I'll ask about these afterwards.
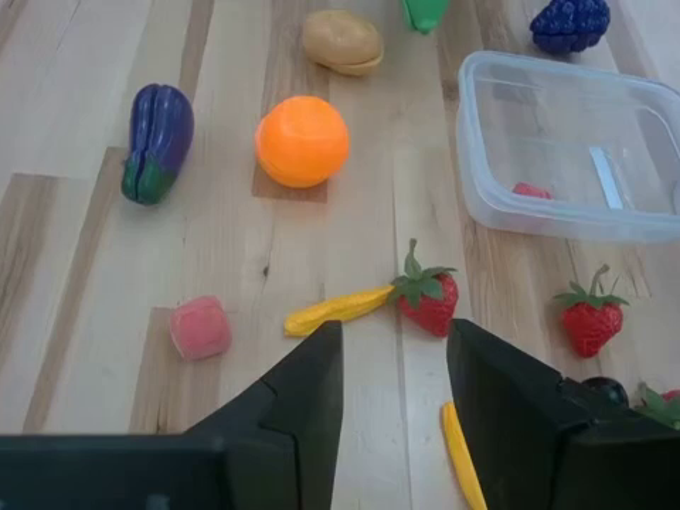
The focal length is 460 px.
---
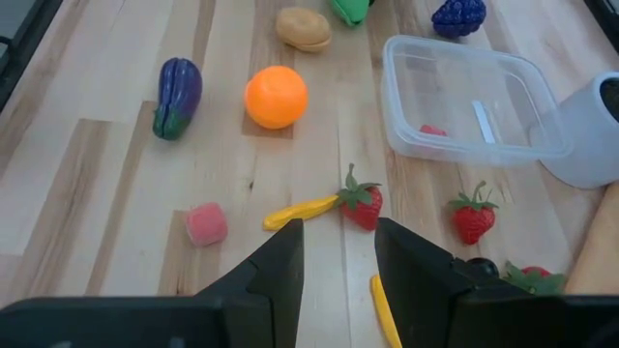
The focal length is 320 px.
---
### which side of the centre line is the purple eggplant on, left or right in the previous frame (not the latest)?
Left.

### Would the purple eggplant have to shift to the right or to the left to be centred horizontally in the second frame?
Right.

